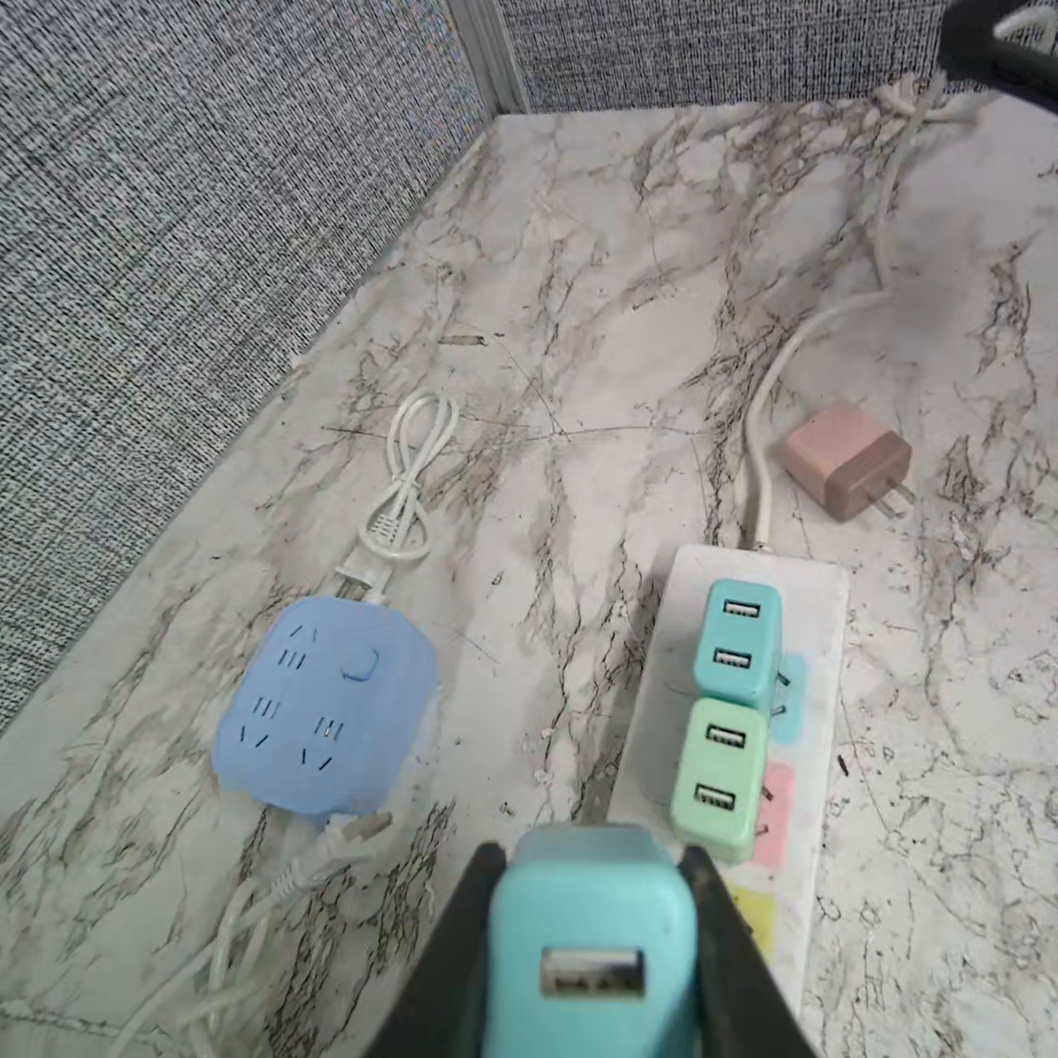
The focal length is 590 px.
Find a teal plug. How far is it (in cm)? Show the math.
Position in the image: (592, 905)
Edge pixels: (489, 941), (696, 941)
Span in the image = 696 - 489 = 207 px
True span ≈ 2.5 cm
Depth = focal length · true span / span in the image = 590 · 2.5 / 207 = 7.1 cm
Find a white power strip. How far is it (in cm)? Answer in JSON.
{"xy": [769, 883], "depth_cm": 20.1}
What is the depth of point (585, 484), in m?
0.342
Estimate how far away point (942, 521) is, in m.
0.279
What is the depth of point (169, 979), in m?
0.262
